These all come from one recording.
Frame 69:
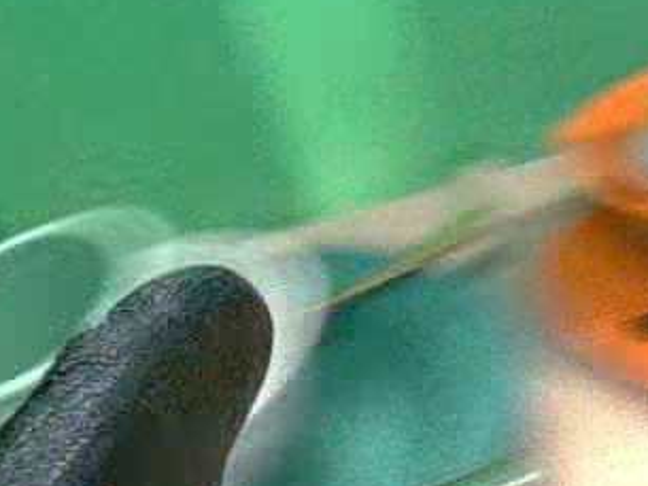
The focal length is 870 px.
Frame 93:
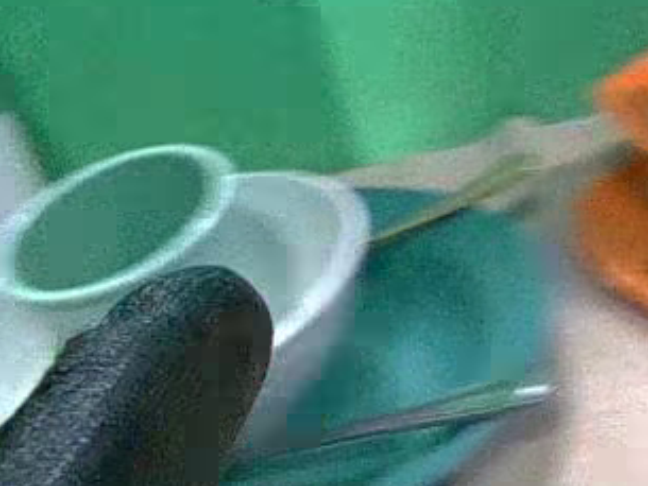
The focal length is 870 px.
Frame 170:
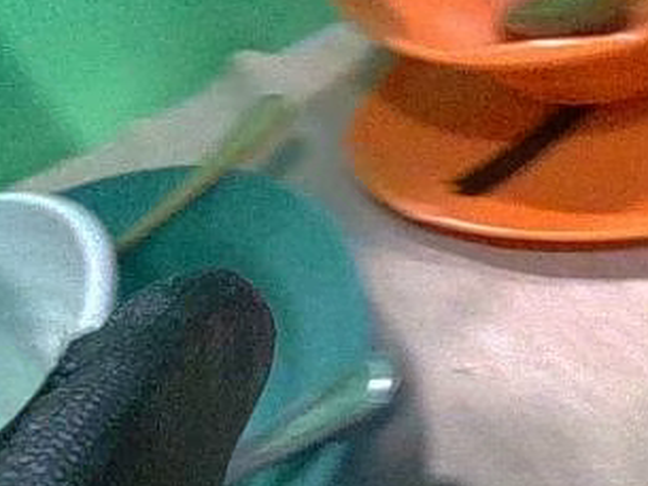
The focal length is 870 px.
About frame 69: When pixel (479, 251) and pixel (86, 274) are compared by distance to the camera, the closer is pixel (86, 274).
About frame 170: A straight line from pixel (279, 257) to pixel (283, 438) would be 0.08 m long.
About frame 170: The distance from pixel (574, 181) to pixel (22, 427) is 0.23 m.
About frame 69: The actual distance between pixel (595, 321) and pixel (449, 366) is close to 0.06 m.
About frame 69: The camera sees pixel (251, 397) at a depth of 0.10 m.
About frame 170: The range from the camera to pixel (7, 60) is 0.42 m.
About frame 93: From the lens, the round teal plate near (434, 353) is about 0.31 m away.
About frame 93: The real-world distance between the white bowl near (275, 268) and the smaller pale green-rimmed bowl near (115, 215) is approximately 0.06 m.
